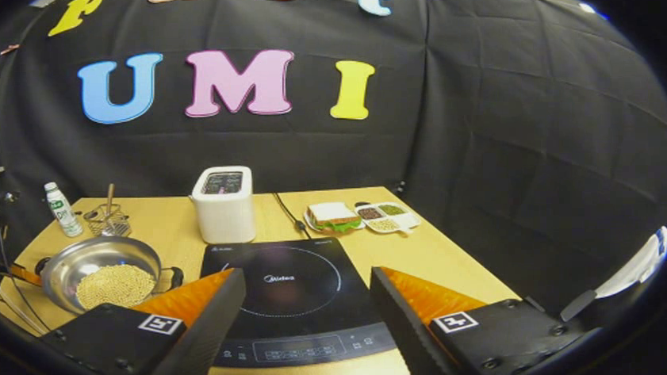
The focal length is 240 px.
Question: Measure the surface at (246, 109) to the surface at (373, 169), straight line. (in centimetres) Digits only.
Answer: 64

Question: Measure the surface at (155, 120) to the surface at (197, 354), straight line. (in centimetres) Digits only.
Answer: 91

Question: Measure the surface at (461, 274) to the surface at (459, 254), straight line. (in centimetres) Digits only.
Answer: 8

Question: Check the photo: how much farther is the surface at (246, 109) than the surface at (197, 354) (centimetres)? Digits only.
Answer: 72

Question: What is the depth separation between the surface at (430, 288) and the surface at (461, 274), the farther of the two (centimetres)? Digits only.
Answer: 32

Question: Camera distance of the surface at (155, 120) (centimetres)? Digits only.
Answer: 65

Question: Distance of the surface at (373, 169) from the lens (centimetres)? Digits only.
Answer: 111

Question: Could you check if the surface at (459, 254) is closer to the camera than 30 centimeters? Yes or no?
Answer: no

